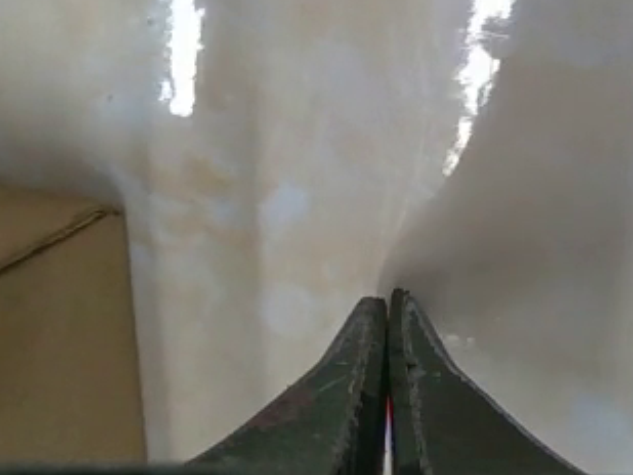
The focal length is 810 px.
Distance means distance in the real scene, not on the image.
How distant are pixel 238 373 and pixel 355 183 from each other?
5.3 cm

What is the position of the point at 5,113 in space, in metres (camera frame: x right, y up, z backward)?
(-0.063, 0.025, -0.170)

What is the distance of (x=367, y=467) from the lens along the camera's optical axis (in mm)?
76

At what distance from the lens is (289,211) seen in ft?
0.504

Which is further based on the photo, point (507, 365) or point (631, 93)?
point (507, 365)

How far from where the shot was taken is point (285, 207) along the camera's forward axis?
0.504 ft

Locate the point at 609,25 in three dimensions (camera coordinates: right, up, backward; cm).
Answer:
(4.5, 3.3, -11.9)

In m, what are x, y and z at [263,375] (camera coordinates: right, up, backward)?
(-0.011, -0.029, -0.172)

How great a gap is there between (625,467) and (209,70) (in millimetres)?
108

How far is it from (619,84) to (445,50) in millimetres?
29

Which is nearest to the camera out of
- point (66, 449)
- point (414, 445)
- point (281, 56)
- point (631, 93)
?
point (414, 445)

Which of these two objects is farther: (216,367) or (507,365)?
(216,367)

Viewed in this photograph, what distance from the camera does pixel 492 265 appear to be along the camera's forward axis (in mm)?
142

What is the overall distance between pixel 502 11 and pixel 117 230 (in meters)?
0.088

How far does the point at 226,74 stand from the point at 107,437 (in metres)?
0.081

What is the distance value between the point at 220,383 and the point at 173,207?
0.133 feet

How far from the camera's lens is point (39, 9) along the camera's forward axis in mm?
157

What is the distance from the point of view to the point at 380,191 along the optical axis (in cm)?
14.5

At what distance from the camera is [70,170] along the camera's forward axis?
0.169m

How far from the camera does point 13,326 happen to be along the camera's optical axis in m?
0.143

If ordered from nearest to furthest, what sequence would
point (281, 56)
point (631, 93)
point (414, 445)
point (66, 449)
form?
point (414, 445) → point (631, 93) → point (281, 56) → point (66, 449)

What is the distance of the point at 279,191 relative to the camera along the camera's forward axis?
153mm

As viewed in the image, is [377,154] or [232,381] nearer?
[377,154]
